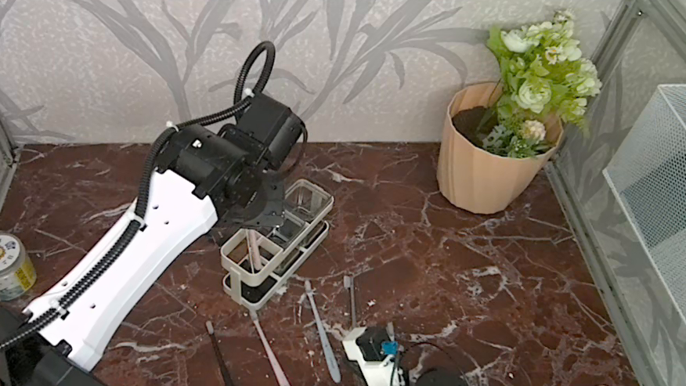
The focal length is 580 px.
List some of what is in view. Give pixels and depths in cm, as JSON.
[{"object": "green white artificial flowers", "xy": [546, 84], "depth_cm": 93.3}, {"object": "peach ribbed flower pot", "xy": [471, 174], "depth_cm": 102.2}]
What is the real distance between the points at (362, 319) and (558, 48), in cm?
54.0
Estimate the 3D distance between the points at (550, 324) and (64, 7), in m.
1.00
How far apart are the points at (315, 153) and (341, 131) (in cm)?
7.6
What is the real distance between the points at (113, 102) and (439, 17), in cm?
65.5
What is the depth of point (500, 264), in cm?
105.1
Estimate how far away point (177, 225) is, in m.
0.51
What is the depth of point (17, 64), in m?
1.11
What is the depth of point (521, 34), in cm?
96.1
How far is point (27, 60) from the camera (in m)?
1.10
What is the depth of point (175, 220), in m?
0.51
